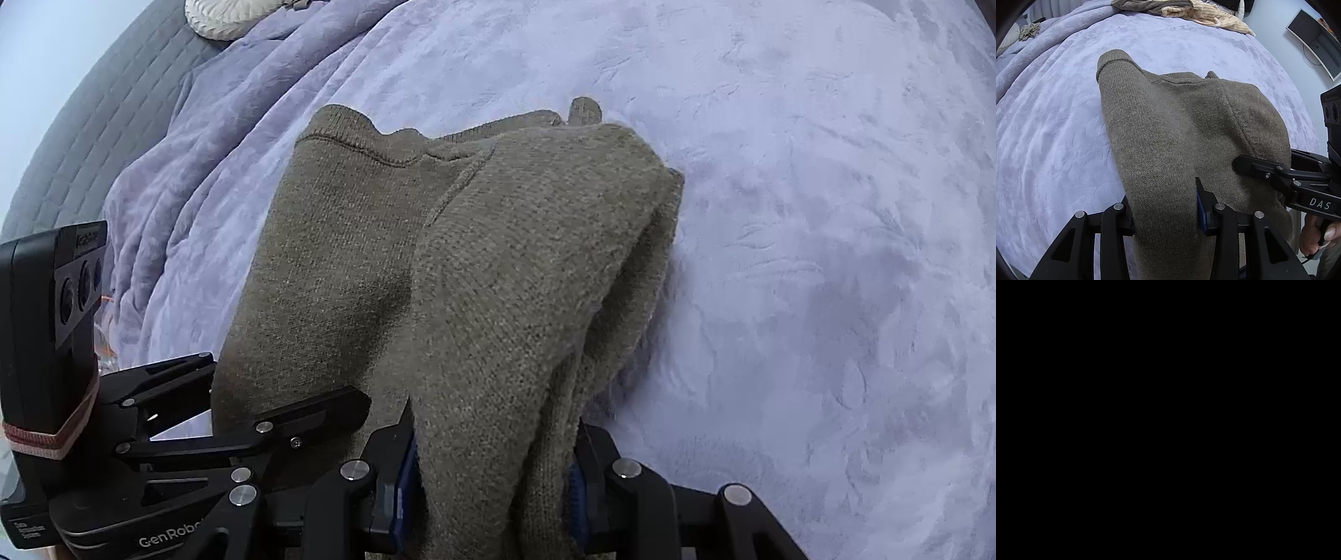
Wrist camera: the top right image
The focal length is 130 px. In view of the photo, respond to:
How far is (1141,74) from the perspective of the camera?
11.1 cm

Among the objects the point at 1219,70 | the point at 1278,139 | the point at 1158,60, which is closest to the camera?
the point at 1278,139

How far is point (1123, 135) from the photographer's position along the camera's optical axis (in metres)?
0.082

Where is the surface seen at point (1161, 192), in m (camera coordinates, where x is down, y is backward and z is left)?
(0.026, -0.073, 0.005)

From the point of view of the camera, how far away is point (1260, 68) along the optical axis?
0.346 metres

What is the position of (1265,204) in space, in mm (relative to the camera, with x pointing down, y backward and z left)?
(60, -102, -99)

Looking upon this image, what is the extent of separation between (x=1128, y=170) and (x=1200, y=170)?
0.075 meters

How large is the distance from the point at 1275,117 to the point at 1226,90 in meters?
0.065

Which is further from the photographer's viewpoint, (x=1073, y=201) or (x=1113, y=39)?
(x=1113, y=39)

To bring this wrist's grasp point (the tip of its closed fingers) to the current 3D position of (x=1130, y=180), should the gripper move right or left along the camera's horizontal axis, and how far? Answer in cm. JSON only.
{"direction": "left", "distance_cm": 2.3}

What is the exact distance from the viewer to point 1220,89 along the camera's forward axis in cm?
13.0

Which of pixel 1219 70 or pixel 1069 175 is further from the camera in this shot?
pixel 1219 70

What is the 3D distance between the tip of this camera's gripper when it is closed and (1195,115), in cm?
7.4

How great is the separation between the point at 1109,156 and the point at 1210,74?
0.192 meters

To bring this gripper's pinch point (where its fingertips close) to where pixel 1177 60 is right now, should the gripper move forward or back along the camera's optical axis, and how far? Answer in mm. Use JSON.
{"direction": "forward", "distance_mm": 116}

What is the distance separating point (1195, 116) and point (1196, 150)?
36 mm

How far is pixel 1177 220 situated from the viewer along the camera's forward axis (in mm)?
72

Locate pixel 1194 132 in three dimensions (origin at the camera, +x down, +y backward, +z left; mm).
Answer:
(-16, -137, -26)

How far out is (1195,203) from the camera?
8.1 centimetres

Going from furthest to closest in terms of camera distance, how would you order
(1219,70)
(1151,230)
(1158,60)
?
(1219,70) > (1158,60) > (1151,230)

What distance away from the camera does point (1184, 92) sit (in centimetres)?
15.0

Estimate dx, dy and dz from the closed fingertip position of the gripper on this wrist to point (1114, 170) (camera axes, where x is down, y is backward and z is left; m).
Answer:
(-0.007, -0.016, 0.065)

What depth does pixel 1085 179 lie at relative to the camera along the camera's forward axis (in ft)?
0.440

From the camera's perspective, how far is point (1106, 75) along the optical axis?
96 millimetres

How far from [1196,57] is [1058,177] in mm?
366

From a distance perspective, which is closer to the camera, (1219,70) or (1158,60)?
(1158,60)

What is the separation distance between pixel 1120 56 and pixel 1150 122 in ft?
0.270
